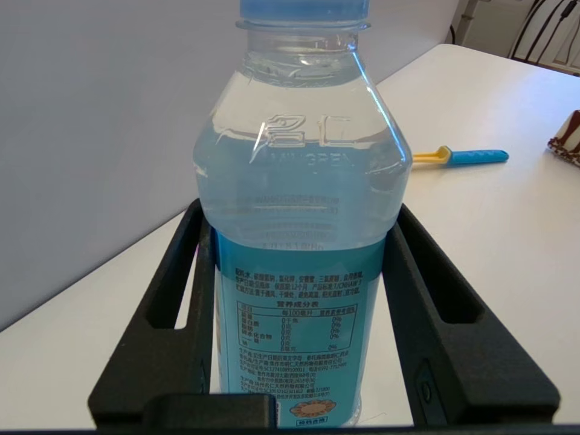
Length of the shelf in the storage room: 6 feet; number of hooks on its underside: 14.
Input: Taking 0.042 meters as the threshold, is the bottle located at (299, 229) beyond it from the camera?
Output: Yes
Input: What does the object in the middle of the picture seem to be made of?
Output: Clear plastic
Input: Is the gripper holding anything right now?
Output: Yes, it has a bottle of clear liquid between its two black jaws.
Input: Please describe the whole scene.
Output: A black gripper holds a clear bottle with a blue cap and a blue printed label above a white surface. Behind it lie a small tool with a blue handle and yellow end, and a brown and white item at the right edge. A plain grey surface fills the upper left, and some dark cables show at the top right.
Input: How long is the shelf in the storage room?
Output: The shelf in the storage room is 6 feet long.
